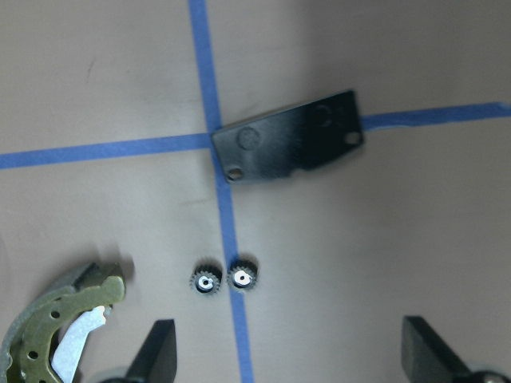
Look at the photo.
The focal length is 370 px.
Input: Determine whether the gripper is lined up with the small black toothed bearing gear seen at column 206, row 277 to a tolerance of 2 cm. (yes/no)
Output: no
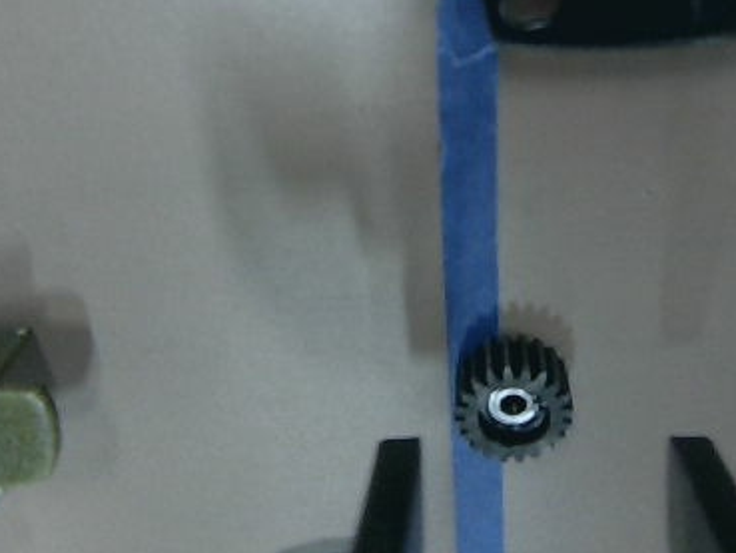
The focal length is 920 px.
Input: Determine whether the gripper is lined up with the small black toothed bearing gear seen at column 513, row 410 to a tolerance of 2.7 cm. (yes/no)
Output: yes
